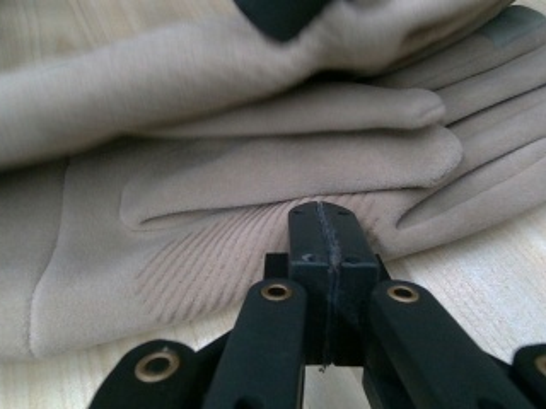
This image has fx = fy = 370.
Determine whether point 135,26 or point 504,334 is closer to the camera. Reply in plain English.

Of point 135,26 and point 504,334, the shallower in depth is point 504,334.

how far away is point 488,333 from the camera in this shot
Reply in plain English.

Point 488,333 sits 0.102 m from the camera.

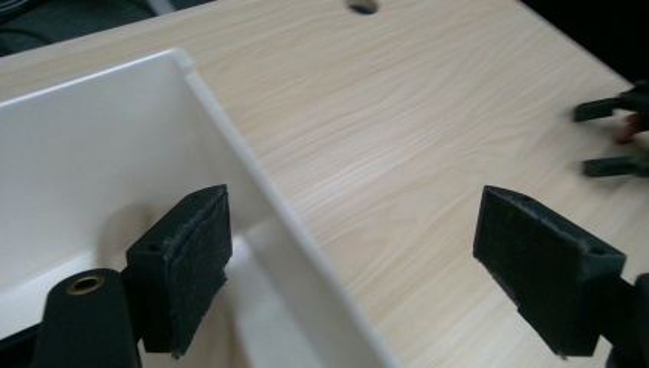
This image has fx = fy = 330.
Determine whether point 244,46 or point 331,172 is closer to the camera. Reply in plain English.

Of point 244,46 and point 331,172, the shallower in depth is point 331,172.

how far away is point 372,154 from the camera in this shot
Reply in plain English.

Point 372,154 sits 0.340 m from the camera.

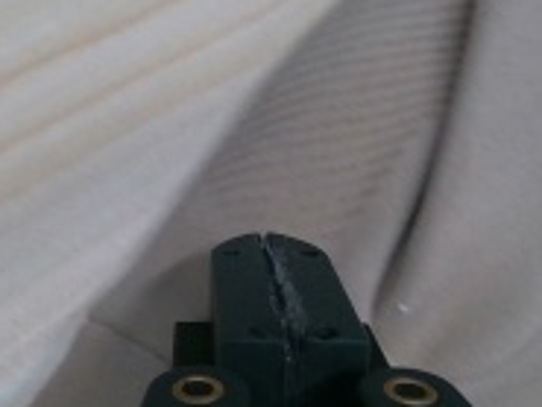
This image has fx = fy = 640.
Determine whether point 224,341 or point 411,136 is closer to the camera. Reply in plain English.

Of point 224,341 and point 411,136, the shallower in depth is point 224,341.

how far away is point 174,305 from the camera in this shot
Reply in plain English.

Point 174,305 sits 0.097 m from the camera.

